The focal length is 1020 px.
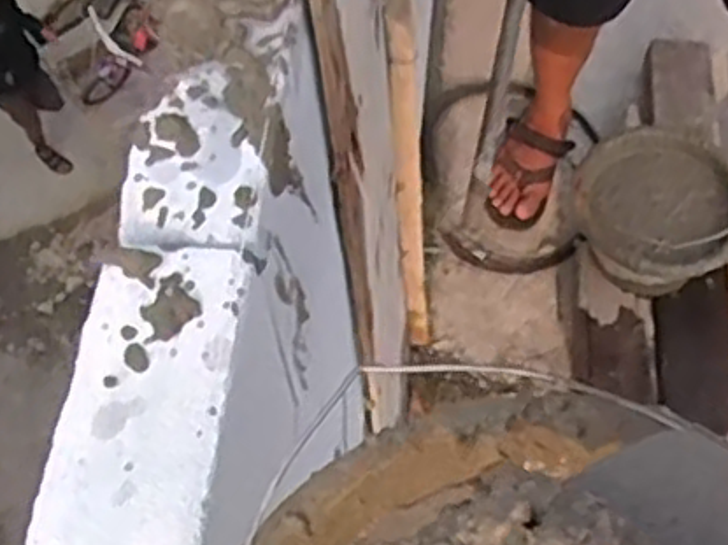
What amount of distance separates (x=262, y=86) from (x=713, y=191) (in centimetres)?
111.4

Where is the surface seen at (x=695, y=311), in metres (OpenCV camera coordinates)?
(0.525, 0.062, 1.581)

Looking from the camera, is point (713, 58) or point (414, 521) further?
point (713, 58)

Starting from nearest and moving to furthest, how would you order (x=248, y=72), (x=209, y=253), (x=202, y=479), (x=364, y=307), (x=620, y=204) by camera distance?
(x=202, y=479)
(x=209, y=253)
(x=248, y=72)
(x=364, y=307)
(x=620, y=204)

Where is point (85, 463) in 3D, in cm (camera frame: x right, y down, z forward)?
(-12.2, 8.4, 46.0)

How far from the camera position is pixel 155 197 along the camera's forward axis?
53.8cm

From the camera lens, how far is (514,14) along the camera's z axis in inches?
42.16

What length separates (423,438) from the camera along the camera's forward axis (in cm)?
35.5

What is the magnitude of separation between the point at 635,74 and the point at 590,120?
0.14 metres

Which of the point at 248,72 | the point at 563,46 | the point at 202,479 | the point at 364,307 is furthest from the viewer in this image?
the point at 563,46

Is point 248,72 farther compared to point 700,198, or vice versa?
point 700,198

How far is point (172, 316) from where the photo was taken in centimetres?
49.6

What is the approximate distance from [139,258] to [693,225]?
44.99 inches

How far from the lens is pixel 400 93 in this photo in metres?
1.13

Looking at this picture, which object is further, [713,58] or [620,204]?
[713,58]

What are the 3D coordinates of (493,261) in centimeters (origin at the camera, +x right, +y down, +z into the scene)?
(22.3, -1.8, 173.9)

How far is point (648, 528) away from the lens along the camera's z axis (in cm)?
29.1

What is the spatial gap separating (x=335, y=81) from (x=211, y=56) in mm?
110

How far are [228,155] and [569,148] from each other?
136.9cm

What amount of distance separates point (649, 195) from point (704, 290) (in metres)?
0.20

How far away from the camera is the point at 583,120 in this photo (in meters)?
1.92

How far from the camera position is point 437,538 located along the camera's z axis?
0.839 ft

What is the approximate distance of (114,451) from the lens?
0.46m
